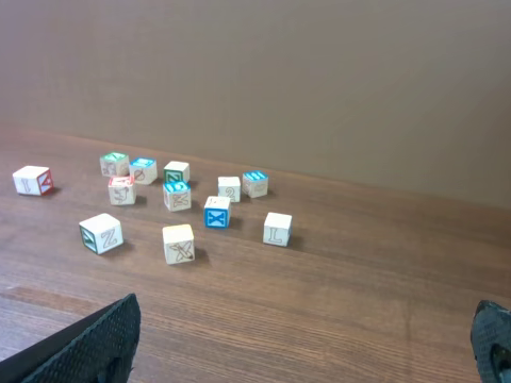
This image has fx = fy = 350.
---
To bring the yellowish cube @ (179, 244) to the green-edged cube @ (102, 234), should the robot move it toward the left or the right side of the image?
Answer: left
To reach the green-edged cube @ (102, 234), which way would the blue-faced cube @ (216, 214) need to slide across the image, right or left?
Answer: left
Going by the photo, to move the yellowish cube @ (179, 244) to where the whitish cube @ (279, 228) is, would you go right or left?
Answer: right
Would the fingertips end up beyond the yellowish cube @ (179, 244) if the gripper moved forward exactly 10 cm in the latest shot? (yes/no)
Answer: no
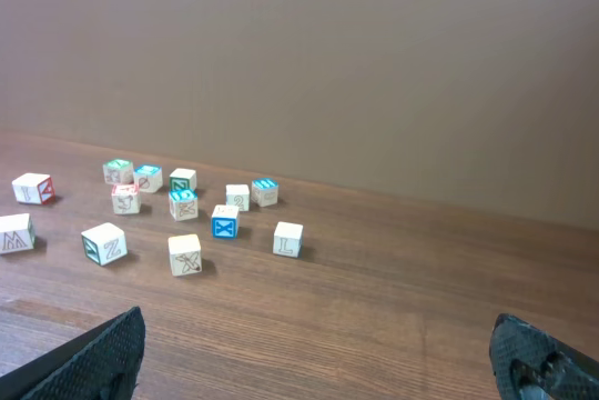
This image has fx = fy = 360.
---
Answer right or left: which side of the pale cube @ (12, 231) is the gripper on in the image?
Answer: right
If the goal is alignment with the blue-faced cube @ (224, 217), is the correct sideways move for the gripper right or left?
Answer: left
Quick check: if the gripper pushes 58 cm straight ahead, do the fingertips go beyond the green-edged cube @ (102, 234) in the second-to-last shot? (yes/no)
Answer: yes
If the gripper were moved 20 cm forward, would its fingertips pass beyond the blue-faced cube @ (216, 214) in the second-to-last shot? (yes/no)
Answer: no
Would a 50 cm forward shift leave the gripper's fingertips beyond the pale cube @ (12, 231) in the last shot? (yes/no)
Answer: yes
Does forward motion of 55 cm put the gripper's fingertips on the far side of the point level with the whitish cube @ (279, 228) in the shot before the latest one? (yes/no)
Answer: yes
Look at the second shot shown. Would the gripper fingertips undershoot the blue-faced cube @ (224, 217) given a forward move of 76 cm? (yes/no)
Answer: no
